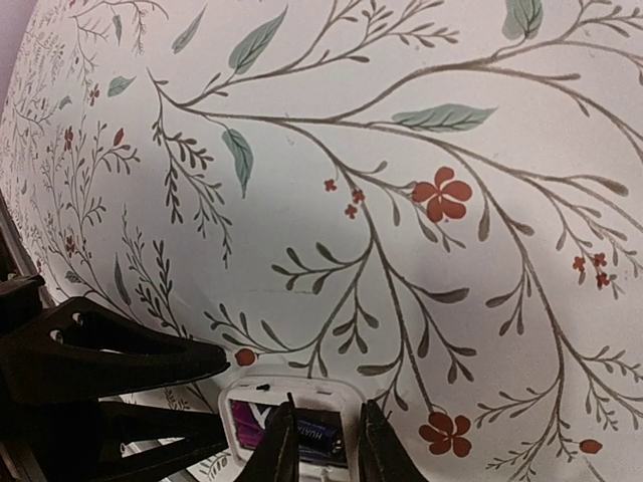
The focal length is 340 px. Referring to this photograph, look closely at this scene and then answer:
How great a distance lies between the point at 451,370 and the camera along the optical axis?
9.0 cm

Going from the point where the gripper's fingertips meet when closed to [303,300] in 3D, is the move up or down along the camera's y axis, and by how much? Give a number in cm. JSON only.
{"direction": "up", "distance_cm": 3.2}

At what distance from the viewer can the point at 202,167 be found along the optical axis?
5.04 inches

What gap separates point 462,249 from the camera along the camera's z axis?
3.45 inches

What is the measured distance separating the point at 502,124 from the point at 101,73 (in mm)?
221

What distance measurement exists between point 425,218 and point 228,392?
8.9 centimetres

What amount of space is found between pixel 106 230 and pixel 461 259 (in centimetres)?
17.7

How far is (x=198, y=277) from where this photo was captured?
132mm

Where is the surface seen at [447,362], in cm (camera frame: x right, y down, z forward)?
(3.6, 3.6, 9.1)

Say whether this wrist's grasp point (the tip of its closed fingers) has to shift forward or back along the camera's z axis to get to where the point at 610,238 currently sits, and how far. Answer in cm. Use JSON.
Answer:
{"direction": "back", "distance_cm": 2.5}

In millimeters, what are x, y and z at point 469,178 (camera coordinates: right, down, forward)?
(39, -16, 85)

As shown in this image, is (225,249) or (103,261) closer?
(225,249)

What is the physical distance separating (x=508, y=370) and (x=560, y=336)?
0.02m

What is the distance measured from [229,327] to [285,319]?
1.08 inches

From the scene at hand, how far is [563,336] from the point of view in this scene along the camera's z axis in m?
0.07

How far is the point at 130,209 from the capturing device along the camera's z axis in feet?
0.50

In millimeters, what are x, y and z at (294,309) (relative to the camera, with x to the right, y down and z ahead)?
(-9, 24, 112)

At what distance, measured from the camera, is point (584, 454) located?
0.07 metres

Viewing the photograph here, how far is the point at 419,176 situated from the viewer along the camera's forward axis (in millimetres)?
92

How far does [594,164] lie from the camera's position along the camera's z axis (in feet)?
0.23

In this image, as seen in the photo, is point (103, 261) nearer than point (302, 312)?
No

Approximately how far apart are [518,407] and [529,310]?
0.098 ft

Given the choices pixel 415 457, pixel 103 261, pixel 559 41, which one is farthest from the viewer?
pixel 103 261

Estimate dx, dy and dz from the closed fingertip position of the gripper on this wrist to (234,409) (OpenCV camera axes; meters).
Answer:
(-0.033, 0.009, 0.017)

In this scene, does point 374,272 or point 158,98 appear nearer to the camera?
point 374,272

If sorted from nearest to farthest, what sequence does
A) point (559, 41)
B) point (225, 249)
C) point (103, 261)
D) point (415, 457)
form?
point (559, 41)
point (415, 457)
point (225, 249)
point (103, 261)

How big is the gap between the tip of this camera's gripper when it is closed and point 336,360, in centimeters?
1.9
